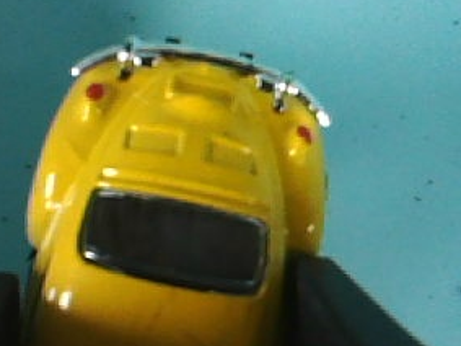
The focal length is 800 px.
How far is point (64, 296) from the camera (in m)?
0.11
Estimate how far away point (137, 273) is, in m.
0.11
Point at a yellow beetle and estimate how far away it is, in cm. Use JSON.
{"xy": [180, 181], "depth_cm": 11.1}
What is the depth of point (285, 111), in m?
0.13
